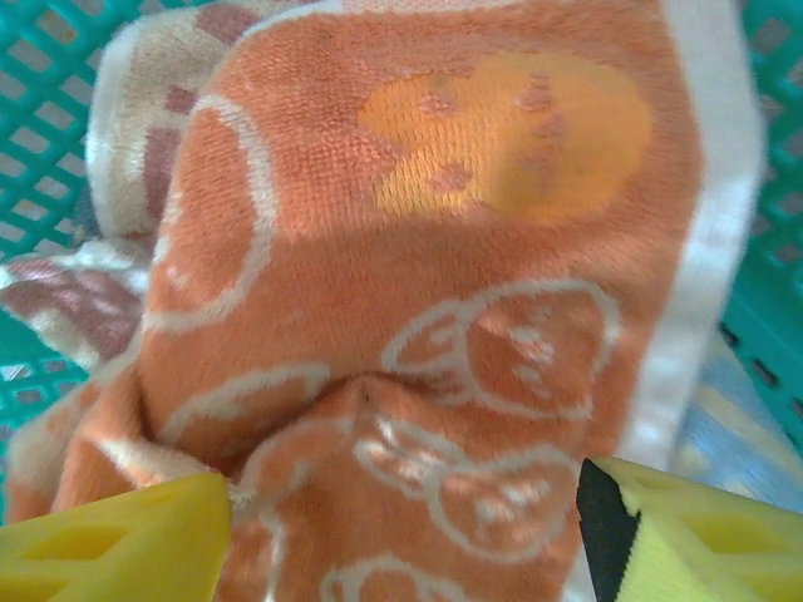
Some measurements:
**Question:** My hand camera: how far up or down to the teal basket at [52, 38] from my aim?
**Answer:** 3.1in up.

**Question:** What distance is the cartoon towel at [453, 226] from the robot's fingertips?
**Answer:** 2.1in.

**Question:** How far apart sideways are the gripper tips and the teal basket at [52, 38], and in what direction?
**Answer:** 3.7in left.

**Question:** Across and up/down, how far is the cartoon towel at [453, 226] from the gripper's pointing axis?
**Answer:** 0.4in right / 1.6in up.

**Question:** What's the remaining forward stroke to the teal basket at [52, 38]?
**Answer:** 3.0in.

